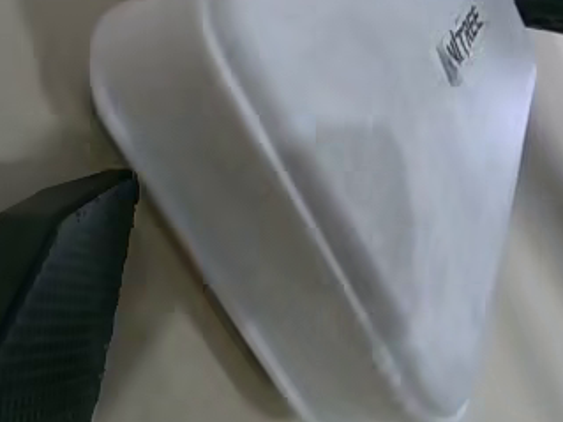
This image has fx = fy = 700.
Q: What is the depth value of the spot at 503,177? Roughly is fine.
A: 16 centimeters.
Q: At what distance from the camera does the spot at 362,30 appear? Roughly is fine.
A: 11 centimeters.
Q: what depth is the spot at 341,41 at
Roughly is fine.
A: 10 centimeters.
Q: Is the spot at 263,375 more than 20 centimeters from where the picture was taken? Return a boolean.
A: False
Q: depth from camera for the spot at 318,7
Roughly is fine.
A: 10 centimeters.
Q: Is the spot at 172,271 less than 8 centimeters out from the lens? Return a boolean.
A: False
